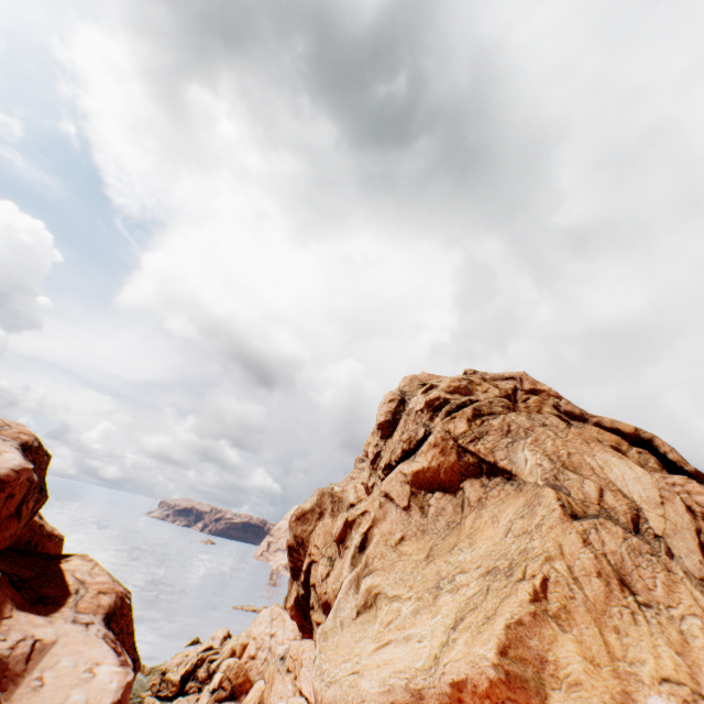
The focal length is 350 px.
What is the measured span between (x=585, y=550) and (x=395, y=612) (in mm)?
9287

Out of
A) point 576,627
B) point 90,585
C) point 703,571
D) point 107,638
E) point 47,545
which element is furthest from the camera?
point 47,545

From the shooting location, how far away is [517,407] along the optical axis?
30.2m

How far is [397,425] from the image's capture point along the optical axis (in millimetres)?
28234

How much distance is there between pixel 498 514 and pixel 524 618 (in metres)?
5.80

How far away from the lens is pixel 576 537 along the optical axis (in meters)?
16.9

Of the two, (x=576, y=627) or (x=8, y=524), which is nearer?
(x=576, y=627)

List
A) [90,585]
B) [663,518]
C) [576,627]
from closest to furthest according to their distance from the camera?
1. [576,627]
2. [663,518]
3. [90,585]

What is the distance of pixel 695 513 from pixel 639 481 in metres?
3.37

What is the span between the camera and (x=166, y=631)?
60.8 metres

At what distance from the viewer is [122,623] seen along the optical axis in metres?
23.7

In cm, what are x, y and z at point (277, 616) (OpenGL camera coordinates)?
(-980, -3490, -4644)

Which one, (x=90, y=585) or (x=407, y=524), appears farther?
(x=90, y=585)

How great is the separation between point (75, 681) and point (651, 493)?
32.5 m

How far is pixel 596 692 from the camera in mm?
12391

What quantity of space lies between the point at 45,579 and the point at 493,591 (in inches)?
1098

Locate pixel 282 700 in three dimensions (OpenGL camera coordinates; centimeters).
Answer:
(-591, -2947, -2980)

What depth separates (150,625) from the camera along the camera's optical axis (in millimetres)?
61938

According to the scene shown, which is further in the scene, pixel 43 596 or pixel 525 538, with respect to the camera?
pixel 43 596

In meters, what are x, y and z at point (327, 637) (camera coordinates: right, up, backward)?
(-1.14, -13.15, -16.22)

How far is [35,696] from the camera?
16.4 meters

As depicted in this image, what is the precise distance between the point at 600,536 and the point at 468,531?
618cm

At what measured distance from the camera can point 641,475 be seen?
2148 cm
